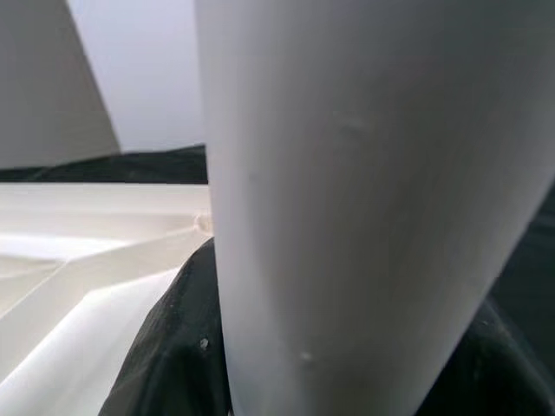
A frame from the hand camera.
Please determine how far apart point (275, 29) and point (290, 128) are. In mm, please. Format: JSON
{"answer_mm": 13}
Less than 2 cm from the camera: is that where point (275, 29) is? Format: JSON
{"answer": false}
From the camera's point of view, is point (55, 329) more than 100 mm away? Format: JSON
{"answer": true}
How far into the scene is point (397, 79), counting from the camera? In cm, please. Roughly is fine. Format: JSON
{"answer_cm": 4}
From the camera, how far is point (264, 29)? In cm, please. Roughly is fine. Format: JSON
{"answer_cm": 5}
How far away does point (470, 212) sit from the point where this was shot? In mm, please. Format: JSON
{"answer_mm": 52}
